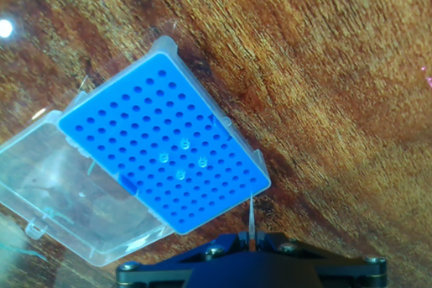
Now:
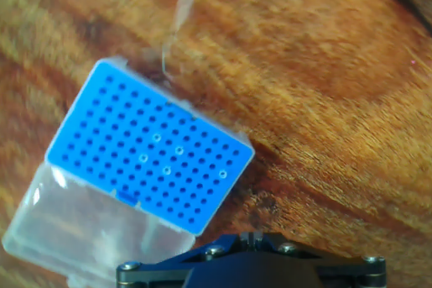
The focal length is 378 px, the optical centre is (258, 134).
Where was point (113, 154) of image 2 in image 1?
[133, 142]
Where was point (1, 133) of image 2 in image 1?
[4, 71]
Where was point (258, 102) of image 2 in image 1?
[294, 116]
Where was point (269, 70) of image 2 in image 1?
[316, 90]
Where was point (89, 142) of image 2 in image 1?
[112, 123]
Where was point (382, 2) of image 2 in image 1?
out of view
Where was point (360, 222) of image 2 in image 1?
[339, 240]
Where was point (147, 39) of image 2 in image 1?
[202, 22]
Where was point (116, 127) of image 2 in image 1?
[147, 119]
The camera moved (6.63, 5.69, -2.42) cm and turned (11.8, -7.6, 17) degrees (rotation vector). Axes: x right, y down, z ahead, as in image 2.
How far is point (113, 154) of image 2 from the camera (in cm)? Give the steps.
In image 1: (133, 142)
Lens distortion: small
Corrected for the turn = (133, 142) rotated by (-11.8, 7.6, -17) degrees = (202, 248)
Shift in y = 248 - 154 = 94 px
Pixels from centre = 248 - 134 = 114 px
Depth = (focal length * move down - pixels from centre * move ahead) / shift = (378 * 5.69 - 114 * (-2.42)) / 94 = (2150.82 - (-275.88)) / 94 = 2426.7 / 94 = 25.8 cm
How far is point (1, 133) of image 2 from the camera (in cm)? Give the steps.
In image 1: (4, 71)
Lens distortion: small
Corrected for the turn = (4, 71) rotated by (-11.8, 7.6, -17) degrees = (74, 215)
Shift in y = 215 - 133 = 82 px
Pixels from centre = 215 - 134 = 81 px
Depth = (focal length * move down - pixels from centre * move ahead) / shift = (378 * 5.69 - 81 * (-2.42)) / 82 = (2150.82 - (-196.02)) / 82 = 2346.84 / 82 = 28.6 cm
